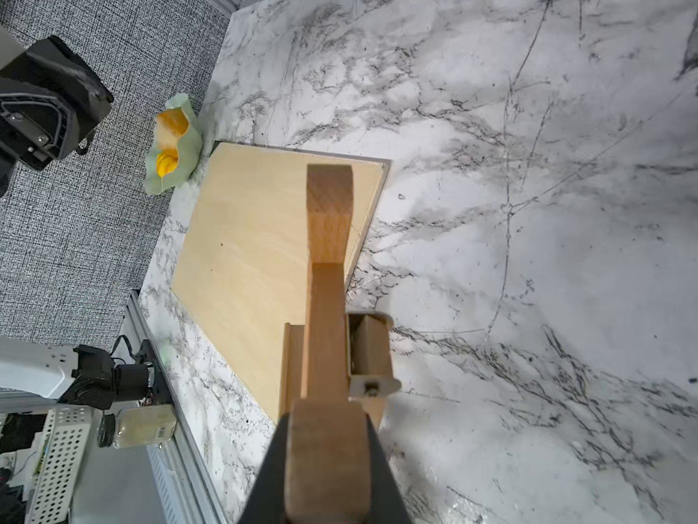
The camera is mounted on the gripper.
what is distance of the spot at (x=471, y=261) to the camera
Answer in centimetres.
Answer:
The spot at (x=471, y=261) is at a depth of 26.4 cm.
So which is further, the spot at (x=257, y=176) or the spot at (x=371, y=278)?
Answer:
When the spot at (x=257, y=176) and the spot at (x=371, y=278) are compared by camera distance, the farther is the spot at (x=257, y=176).
If you measured straight from the spot at (x=371, y=278) to the spot at (x=257, y=176) with a ruler, what would you get in centimetres?
Answer:
The distance from the spot at (x=371, y=278) to the spot at (x=257, y=176) is 27.7 cm.
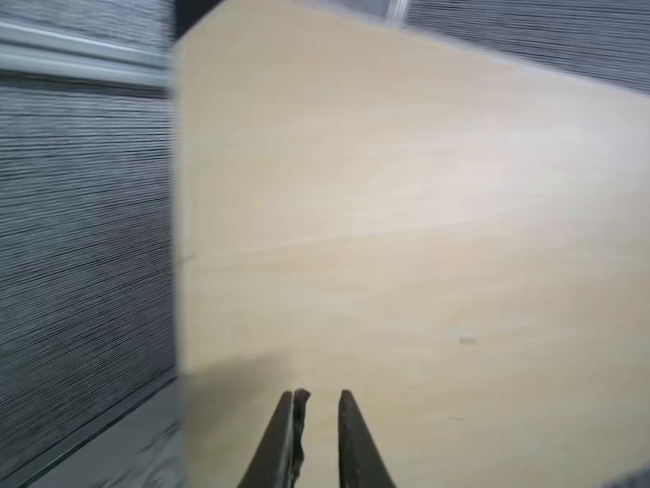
what is distance of the spot at (x=583, y=66) to the camera
Answer in centimetres.
Answer:
The spot at (x=583, y=66) is at a depth of 51.5 cm.
So which is further, the spot at (x=504, y=200) or the spot at (x=22, y=414)?
Answer:
When the spot at (x=504, y=200) and the spot at (x=22, y=414) are compared by camera distance, the farther is the spot at (x=22, y=414).
If you measured straight from the spot at (x=583, y=66) to the spot at (x=592, y=404) with a ruler, what would you get in centimetres?
Answer:
The distance from the spot at (x=583, y=66) to the spot at (x=592, y=404) is 58.8 cm.
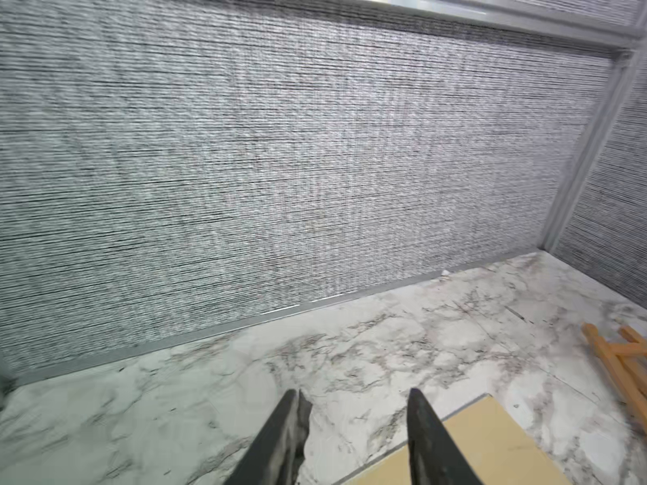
what is distance of the spot at (x=540, y=256) to the camera
Answer in centimetres.
Answer:
The spot at (x=540, y=256) is at a depth of 66.9 cm.
So which is further, the spot at (x=469, y=242) or the spot at (x=132, y=163)?
Answer:
When the spot at (x=469, y=242) and the spot at (x=132, y=163) are compared by camera distance, the farther is the spot at (x=469, y=242).
If you measured straight from the spot at (x=132, y=163) to the spot at (x=455, y=406) with a ruler, what would you get in centimetres?
Answer:
The distance from the spot at (x=132, y=163) to the spot at (x=455, y=406) is 53.6 cm.
